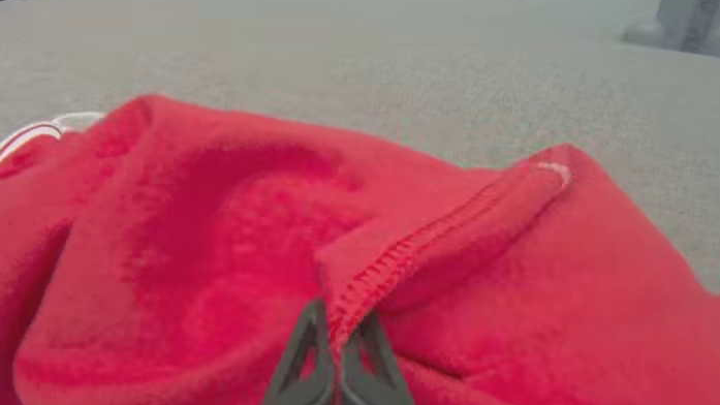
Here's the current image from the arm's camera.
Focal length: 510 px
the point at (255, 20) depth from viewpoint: 38.2 cm.
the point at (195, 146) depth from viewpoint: 12.7 cm.
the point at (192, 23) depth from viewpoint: 38.9 cm.
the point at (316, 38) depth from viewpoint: 34.4 cm.
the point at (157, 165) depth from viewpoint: 12.5 cm.
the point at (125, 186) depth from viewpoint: 12.4 cm.
